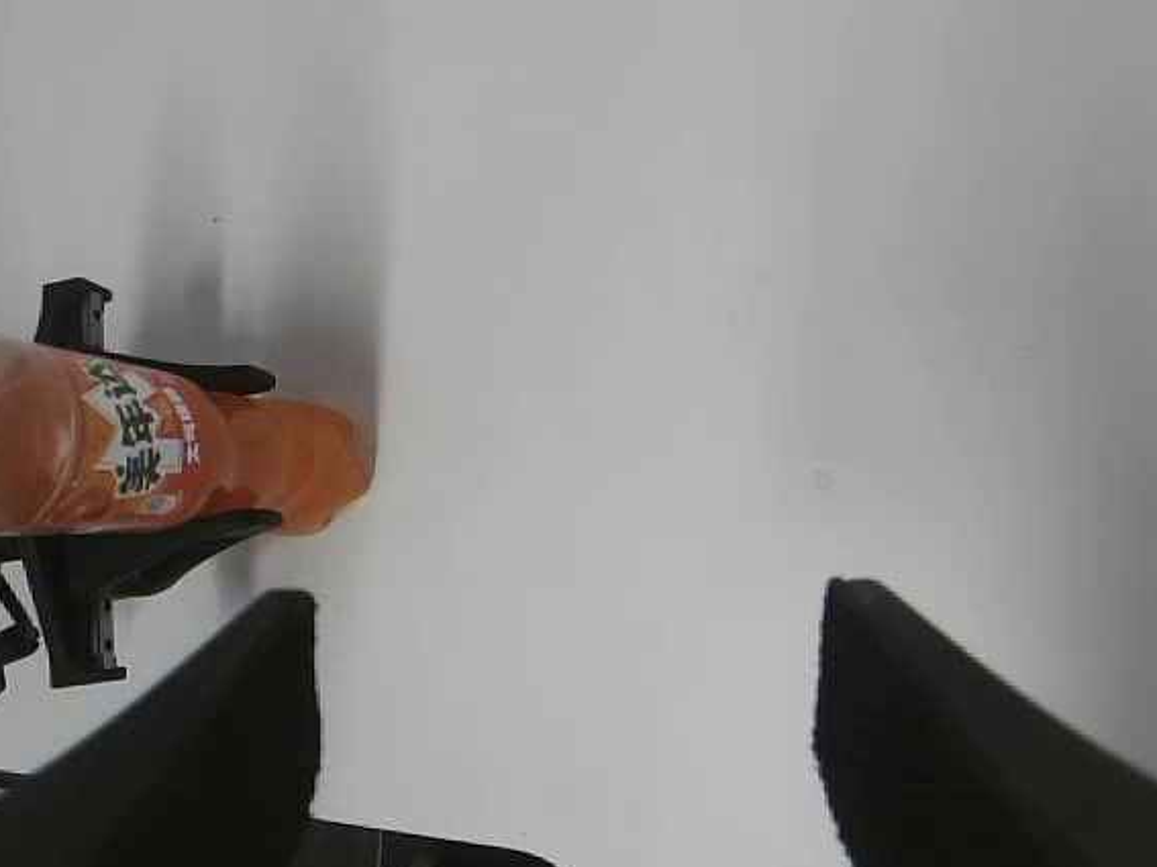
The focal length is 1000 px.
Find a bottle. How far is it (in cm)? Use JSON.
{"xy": [52, 439], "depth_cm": 29.9}
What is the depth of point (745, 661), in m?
0.40
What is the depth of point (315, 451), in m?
0.43
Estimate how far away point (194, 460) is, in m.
0.36
